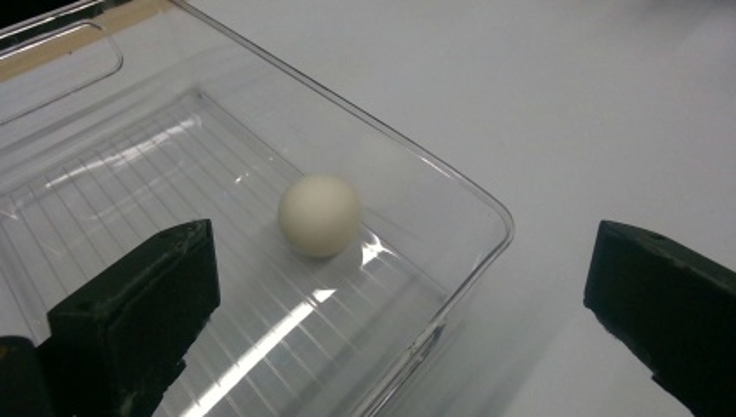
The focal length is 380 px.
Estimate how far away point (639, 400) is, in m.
0.161
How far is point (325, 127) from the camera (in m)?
0.262
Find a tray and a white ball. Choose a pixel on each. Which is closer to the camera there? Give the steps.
Tray: pixel (164, 127), depth ≈ 26.3 cm
White ball: pixel (320, 204), depth ≈ 18.7 cm
Comparison: 18.7 < 26.3
Answer: white ball
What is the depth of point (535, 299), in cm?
18.8
